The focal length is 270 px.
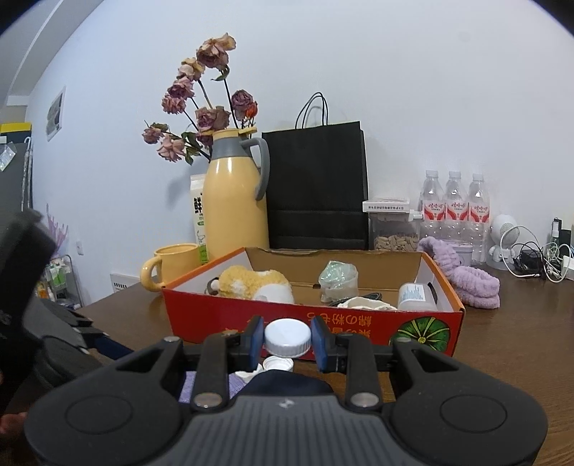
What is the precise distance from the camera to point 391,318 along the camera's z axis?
216 millimetres

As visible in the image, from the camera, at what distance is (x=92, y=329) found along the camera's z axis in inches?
7.37

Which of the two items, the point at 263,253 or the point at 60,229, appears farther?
the point at 60,229

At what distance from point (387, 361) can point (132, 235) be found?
1.20 metres

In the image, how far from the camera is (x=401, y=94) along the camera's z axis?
0.55 metres

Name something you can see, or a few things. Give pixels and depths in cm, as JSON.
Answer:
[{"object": "black paper bag", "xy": [316, 186], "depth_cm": 59.3}, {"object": "white container", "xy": [416, 296], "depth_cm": 24.6}, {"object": "white screw cap", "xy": [287, 335], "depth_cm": 12.2}, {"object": "yellow flask", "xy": [235, 201], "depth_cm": 50.8}]

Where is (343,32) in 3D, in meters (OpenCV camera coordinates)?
(0.158, -0.638, 0.539)

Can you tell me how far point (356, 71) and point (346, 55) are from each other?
0.06 m

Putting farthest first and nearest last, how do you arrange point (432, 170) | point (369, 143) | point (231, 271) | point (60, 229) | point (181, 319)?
point (60, 229), point (369, 143), point (432, 170), point (231, 271), point (181, 319)

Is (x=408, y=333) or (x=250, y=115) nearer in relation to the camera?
(x=408, y=333)

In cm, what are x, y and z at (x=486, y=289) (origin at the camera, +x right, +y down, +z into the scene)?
(29.8, 4.6, 31.6)

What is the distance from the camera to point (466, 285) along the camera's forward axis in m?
0.34

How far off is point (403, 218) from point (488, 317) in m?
0.27

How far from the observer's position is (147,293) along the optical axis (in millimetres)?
477

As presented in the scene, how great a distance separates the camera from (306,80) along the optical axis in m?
0.62

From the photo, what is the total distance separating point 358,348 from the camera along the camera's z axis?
0.280 ft

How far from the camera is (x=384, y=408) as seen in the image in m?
0.05

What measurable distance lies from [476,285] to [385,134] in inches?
17.61
